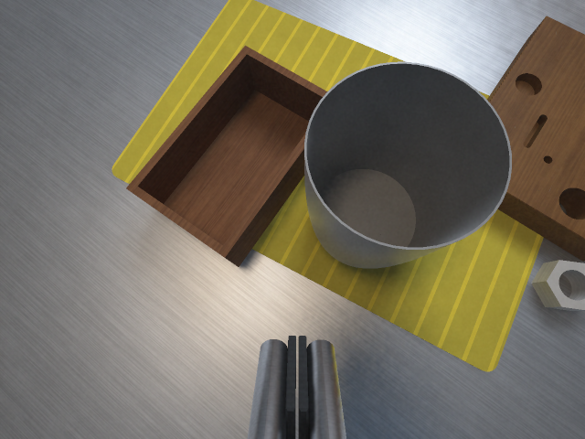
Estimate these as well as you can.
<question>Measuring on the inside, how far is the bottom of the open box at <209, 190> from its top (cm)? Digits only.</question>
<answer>4.2</answer>
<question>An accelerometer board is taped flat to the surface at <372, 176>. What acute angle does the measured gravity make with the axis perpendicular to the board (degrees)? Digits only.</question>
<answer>0</answer>
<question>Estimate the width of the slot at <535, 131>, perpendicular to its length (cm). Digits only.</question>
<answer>0.6</answer>
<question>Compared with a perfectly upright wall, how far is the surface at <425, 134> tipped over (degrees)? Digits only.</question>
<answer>2</answer>
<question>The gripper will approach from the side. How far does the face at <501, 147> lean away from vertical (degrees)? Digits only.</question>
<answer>0</answer>
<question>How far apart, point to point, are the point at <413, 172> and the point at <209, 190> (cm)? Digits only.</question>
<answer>15.5</answer>
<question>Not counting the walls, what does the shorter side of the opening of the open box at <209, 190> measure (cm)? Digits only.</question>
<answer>7.2</answer>
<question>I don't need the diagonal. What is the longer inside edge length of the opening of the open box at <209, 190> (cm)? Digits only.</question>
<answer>12.4</answer>
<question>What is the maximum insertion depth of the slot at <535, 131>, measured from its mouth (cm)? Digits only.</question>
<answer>1.0</answer>
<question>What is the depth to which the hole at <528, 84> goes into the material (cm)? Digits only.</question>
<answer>0.9</answer>
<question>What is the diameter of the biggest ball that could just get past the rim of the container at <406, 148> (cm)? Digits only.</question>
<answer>9.0</answer>
